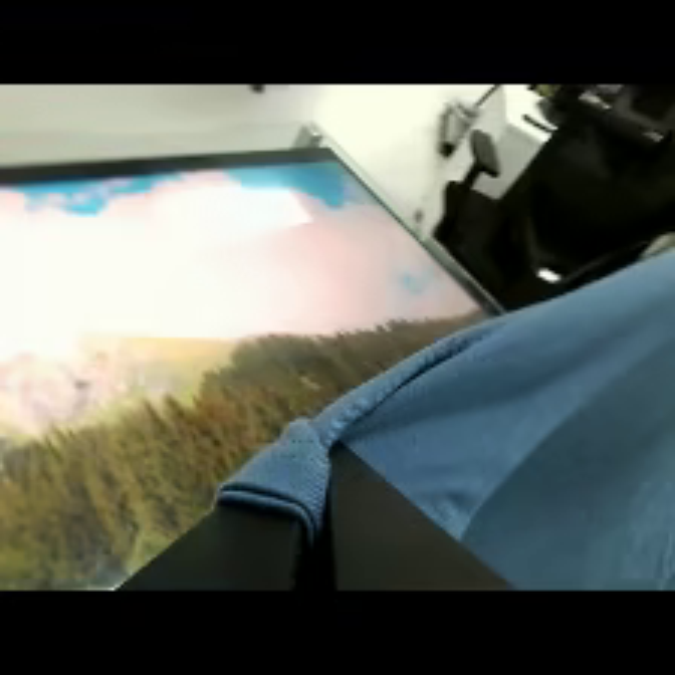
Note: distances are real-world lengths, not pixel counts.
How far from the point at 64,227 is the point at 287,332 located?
33.9 centimetres

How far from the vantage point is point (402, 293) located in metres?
1.251

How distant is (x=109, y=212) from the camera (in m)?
1.049

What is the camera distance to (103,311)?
911 millimetres

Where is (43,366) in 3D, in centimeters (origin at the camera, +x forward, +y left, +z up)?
(81.4, 30.5, -1.9)

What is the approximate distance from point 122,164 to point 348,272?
403 millimetres

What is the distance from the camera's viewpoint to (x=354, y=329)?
111.9cm

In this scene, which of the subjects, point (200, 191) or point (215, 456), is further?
point (200, 191)

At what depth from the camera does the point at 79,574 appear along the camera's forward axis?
0.671 m

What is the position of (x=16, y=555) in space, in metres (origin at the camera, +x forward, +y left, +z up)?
(0.656, 0.271, -0.188)

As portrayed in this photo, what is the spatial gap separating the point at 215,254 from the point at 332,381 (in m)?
0.268

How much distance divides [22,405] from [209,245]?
1.396 ft

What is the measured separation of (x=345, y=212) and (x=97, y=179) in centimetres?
46.4

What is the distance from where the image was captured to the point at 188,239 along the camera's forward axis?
1.087 m

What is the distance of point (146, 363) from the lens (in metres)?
0.883

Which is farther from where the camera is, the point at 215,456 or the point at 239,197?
the point at 239,197

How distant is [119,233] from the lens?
3.368 ft

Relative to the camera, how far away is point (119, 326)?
2.967 ft

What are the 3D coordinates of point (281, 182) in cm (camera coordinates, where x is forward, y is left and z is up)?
(132.1, 6.0, 30.5)

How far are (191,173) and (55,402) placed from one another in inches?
21.76

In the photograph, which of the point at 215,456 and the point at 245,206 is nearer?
the point at 215,456
